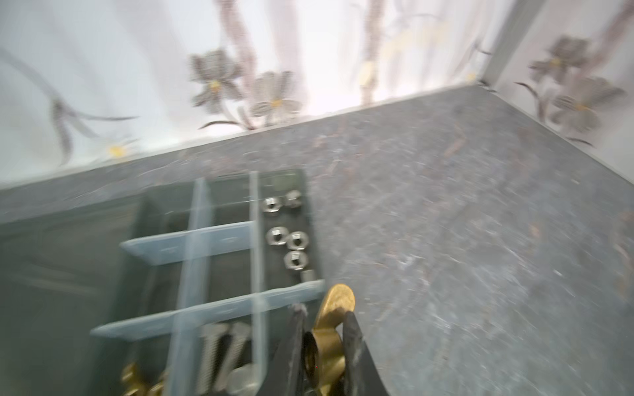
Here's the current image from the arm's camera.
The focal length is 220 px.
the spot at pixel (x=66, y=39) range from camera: 269 millimeters
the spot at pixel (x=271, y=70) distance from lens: 387 millimeters
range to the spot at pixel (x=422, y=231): 303 millimeters
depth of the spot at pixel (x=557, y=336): 237 millimeters
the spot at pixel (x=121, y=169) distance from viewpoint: 341 millimeters
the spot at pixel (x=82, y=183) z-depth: 321 millimeters
